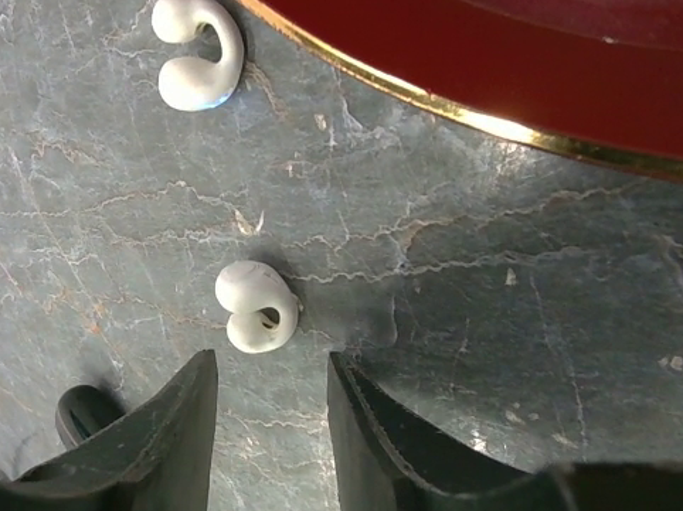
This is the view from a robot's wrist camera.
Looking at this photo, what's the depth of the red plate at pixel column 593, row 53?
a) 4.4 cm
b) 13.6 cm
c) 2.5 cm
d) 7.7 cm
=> d
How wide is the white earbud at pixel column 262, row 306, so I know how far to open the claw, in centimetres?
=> 1.8 cm
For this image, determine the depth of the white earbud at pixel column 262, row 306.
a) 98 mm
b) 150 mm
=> b
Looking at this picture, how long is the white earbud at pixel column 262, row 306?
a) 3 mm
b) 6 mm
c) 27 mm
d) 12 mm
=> c
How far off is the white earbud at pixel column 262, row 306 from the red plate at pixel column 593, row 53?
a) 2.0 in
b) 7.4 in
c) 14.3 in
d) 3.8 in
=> d
